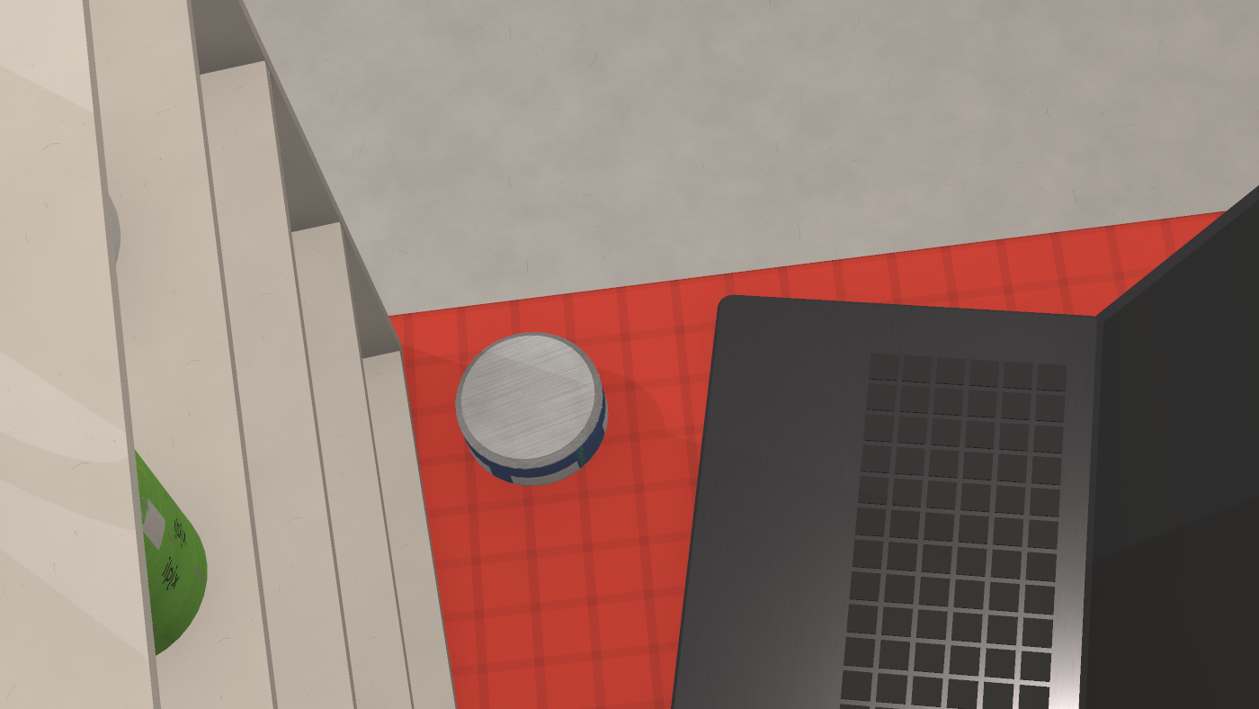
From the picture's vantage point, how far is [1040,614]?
1355 millimetres

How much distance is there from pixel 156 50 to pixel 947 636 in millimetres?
584

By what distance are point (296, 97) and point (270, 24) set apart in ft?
0.299

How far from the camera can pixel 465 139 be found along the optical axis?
2.383m

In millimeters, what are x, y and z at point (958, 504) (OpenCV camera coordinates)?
(183, 83, 1387)

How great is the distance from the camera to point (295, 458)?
108.7cm

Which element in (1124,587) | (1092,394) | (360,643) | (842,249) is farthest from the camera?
(842,249)

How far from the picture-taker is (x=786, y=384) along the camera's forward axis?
142.9 cm

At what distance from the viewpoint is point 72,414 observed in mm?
739

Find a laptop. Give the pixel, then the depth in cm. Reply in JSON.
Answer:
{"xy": [984, 500], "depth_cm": 138.5}

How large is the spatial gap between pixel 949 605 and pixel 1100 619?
3.29 inches

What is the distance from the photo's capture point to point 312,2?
97.19 inches

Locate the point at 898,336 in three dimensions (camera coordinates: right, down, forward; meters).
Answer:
(0.155, -0.010, 1.433)

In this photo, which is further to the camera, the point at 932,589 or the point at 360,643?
the point at 932,589

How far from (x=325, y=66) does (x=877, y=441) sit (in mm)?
1165

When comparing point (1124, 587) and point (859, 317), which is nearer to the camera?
point (1124, 587)

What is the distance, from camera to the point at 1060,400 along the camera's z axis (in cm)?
140.5

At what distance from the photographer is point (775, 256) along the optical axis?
229.3 centimetres
